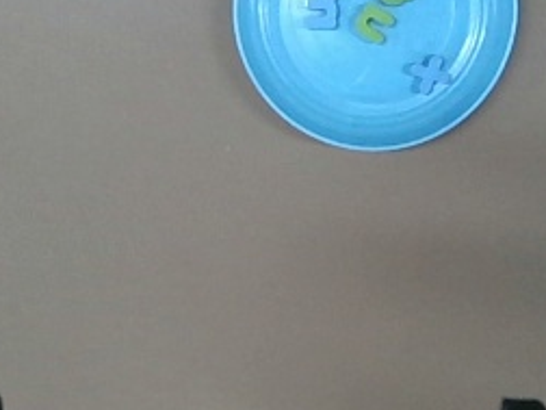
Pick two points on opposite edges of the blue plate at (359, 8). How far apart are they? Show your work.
True span ≈ 19.8 cm
Opposite edges: (235, 8), (516, 8)
Span in the image = 516 - 235 = 281 px
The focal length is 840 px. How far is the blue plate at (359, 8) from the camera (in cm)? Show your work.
Distance from the camera = focal length · true span / span in the image = 840 · 19.8 / 281 = 59.2 cm
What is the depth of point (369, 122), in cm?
61.2
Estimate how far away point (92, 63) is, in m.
0.625
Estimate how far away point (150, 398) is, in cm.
65.8
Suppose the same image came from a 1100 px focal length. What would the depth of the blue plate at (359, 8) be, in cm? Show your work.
Distance from the camera = focal length · true span / span in the image = 1100 · 19.8 / 281 = 77.5 cm
